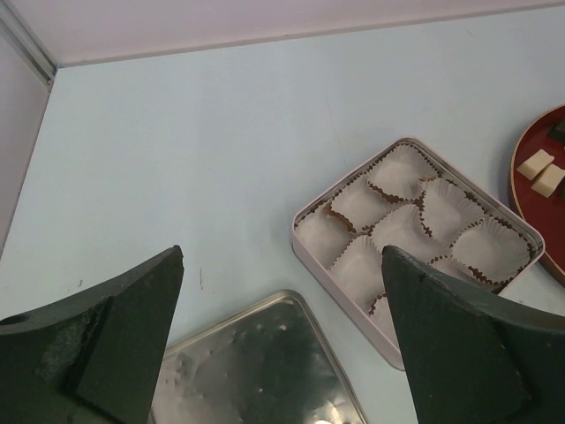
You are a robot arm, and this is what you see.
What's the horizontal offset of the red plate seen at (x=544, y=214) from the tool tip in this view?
right by 0.295 meters
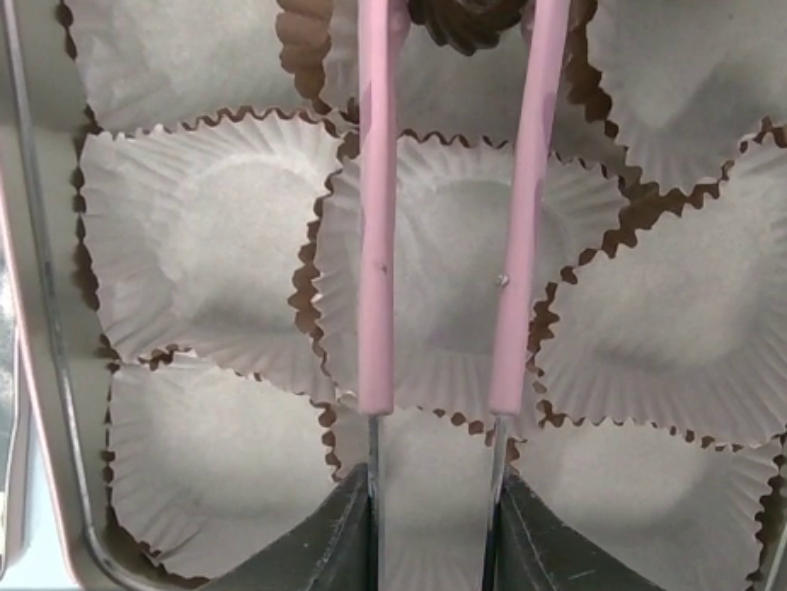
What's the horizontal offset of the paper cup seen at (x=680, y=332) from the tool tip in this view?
right by 0.067 meters
